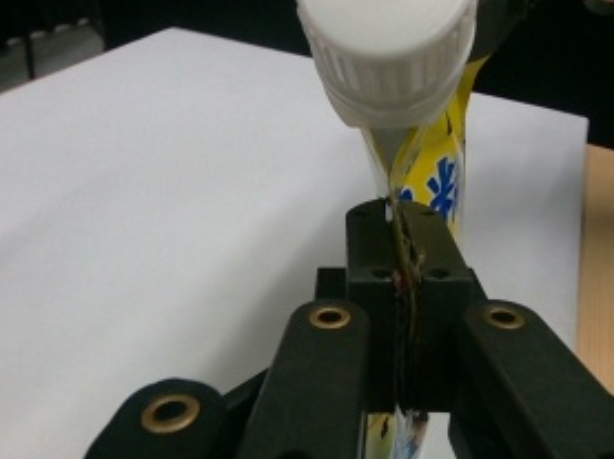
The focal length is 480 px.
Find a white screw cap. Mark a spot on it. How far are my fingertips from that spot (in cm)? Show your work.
Where the fingertips would meet: pixel (384, 258), depth ~ 11.4 cm
White screw cap: pixel (386, 9), depth ~ 7.8 cm
Forward = object depth - fingertip depth = 7.8 - 11.4 = -3.6 cm
Right of the fingertips ~ -0.3 cm
Down from the fingertips ~ -4.3 cm
Straight-line distance = sqrt(forward**2 + right**2 + down**2) = sqrt((-3.6)**2 + (-0.3)**2 + (-4.3)**2) = 5.6 cm
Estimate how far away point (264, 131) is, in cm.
41.2
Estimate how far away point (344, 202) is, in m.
0.342
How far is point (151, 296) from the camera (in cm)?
26.2
